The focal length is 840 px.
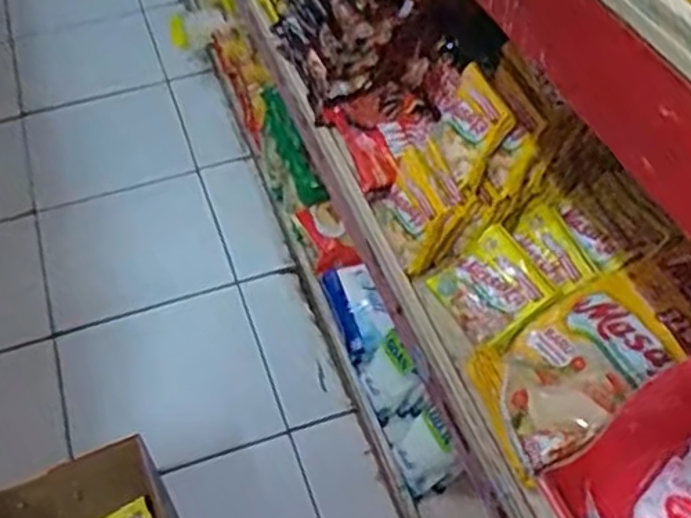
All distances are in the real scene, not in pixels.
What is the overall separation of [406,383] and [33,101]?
3.644ft

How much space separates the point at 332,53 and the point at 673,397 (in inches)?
17.88

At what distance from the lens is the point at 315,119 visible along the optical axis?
864mm

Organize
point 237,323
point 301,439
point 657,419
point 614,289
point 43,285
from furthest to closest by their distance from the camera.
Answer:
point 43,285 → point 237,323 → point 301,439 → point 614,289 → point 657,419

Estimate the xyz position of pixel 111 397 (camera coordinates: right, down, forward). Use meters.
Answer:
(-0.360, 0.215, 1.290)

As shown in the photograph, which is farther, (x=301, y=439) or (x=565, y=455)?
(x=301, y=439)

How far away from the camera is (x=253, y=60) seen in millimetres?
1504

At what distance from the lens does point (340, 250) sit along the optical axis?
123.0 cm

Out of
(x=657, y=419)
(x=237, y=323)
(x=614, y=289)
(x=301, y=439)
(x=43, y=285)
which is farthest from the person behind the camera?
(x=43, y=285)

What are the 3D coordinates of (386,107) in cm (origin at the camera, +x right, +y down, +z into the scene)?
(4.2, -15.3, 85.4)

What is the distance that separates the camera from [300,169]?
125.1cm

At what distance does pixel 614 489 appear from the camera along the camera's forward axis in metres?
0.564

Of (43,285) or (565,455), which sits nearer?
(565,455)

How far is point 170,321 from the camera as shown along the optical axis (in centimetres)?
132.8

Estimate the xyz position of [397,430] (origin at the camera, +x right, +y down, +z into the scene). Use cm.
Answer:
(6.9, 22.5, 108.4)

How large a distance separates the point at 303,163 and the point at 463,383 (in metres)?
0.658

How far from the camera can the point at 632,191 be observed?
2.283 feet

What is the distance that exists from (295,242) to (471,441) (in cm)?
73.8

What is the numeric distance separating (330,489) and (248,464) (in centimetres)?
12.2

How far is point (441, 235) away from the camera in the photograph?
2.334ft

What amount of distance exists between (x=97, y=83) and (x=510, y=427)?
4.661 feet

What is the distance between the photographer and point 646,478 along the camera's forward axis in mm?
568

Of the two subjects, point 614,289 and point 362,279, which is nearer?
point 614,289
